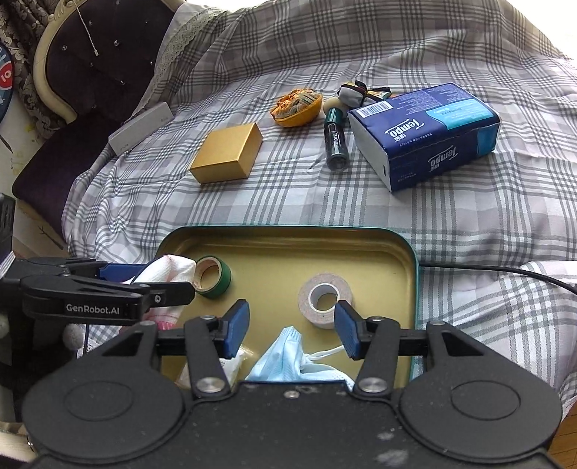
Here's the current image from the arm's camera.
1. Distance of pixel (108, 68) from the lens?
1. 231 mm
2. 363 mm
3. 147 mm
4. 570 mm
4
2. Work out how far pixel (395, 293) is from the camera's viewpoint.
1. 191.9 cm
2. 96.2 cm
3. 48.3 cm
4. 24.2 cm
4
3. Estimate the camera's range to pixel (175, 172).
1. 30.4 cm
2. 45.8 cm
2
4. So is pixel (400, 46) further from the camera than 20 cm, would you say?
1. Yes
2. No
1
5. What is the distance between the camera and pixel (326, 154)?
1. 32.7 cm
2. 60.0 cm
1
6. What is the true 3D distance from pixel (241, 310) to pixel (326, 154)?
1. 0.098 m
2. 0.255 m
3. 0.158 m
2
